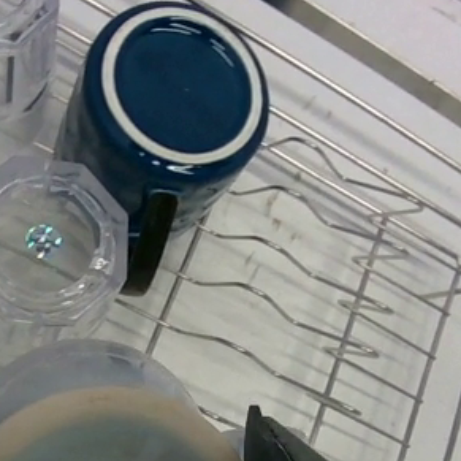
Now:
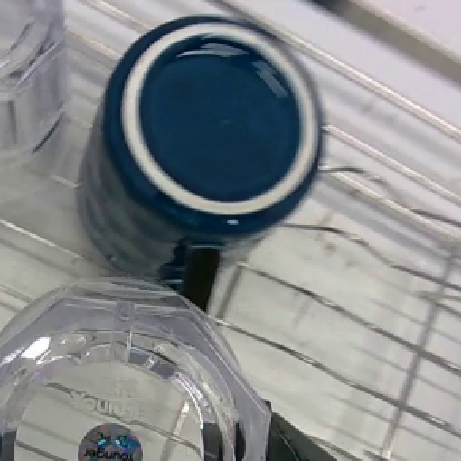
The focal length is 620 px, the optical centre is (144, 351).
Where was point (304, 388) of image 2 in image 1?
[251, 341]
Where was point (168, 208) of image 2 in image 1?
[137, 154]
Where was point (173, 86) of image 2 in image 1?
[144, 55]
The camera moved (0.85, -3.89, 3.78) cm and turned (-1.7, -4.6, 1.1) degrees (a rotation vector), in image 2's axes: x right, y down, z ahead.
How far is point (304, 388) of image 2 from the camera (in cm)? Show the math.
Match in image 1: (251, 341)
Lens distortion: small
Without the rotation = (251, 341) rotated by (1.7, 4.6, -1.1) degrees = (303, 320)
Parallax in y = 320 - 388 = -68 px
Pixels from centre = 320 - 351 = -31 px
Depth = (focal length · move down - pixels from centre · move ahead) / parallax = (620 · (-3.89) - (-31) · 3.78) / (-68) = (-2411.8 - (-117.18)) / (-68) = -2294.62 / (-68) = 33.7 cm
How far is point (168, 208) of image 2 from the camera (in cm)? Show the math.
Match in image 1: (137, 154)
Lens distortion: small
Without the rotation = (137, 154) rotated by (1.7, 4.6, -1.1) degrees = (183, 133)
Parallax in y = 133 - 208 = -75 px
Pixels from centre = 133 - 351 = -218 px
Depth = (focal length · move down - pixels from centre · move ahead) / parallax = (620 · (-3.89) - (-218) · 3.78) / (-75) = (-2411.8 - (-824.04)) / (-75) = -1587.76 / (-75) = 21.2 cm
